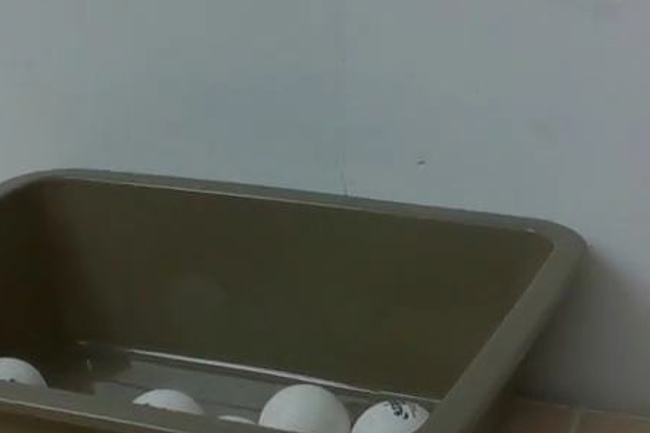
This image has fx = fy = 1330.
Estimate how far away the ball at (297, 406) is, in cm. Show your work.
Physical size ≈ 3.5 cm
Edge pixels: (269, 401), (349, 416)
Apparent size = √((349 - 269)² + (416 - 401)²) = 81 px
Depth = focal length × physical size / apparent size = 1330 × 3.5 / 81 = 57.5 cm
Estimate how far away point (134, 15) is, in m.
0.66
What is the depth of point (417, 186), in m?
0.63
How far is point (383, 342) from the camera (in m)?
0.64
